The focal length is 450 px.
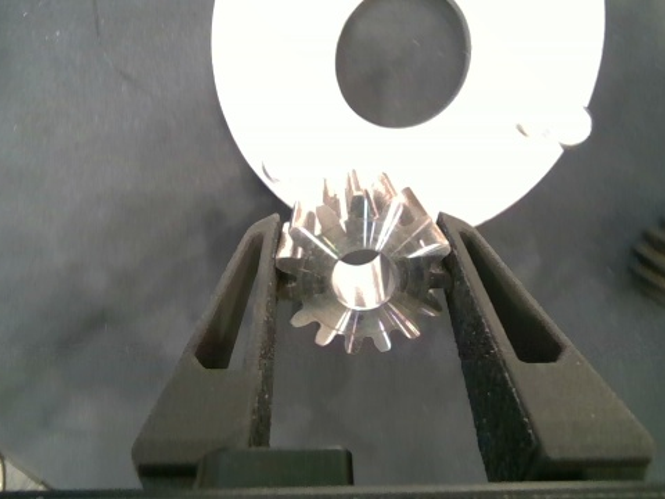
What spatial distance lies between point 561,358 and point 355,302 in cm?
4.7

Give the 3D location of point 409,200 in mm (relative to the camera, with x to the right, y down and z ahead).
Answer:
(18, -12, 107)

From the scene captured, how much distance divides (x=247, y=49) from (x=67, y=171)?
91 millimetres

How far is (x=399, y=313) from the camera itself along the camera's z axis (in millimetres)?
109

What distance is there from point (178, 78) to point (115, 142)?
37 mm

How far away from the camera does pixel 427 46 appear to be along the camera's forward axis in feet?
0.540

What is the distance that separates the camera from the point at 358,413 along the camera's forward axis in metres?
0.222

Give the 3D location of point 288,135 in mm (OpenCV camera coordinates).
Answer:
(-17, -43, 170)

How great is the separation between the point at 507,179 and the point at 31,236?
7.92 inches

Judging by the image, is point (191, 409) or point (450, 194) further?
point (450, 194)

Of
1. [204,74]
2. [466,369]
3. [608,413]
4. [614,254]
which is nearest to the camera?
[608,413]

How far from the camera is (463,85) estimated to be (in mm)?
164

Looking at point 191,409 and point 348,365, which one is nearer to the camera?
point 191,409

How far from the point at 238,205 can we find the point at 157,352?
8.5cm

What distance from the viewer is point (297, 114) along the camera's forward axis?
167 mm

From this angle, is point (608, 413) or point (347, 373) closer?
point (608, 413)

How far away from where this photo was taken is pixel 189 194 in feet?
0.605

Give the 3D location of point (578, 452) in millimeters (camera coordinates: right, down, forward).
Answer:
(34, 28, 63)

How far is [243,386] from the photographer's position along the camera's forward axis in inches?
2.82

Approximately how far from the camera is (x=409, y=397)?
0.717ft

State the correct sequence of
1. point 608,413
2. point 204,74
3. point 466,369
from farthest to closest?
point 204,74 → point 466,369 → point 608,413

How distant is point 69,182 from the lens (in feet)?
0.601

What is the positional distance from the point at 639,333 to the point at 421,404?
10.3 cm
